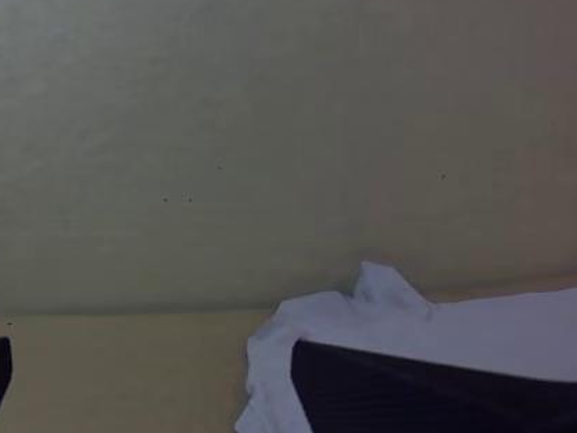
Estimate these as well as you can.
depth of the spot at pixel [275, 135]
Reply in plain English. The camera is 568 millimeters from the spot at pixel [275, 135].
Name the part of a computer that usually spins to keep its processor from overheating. The cooling fan
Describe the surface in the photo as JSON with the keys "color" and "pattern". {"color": "dull yellowish beige", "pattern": "mostly plain, with a few tiny dark specks"}
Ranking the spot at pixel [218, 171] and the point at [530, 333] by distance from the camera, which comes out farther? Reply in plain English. I'd go with the spot at pixel [218, 171].
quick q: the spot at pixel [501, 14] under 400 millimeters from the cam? No
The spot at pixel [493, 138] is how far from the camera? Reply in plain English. It's roughly 626 millimeters from the lens.
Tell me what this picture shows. A crumpled white cloth lies on a plain, dimly lit beige surface, with dark gripper parts showing at the bottom edge of the view.
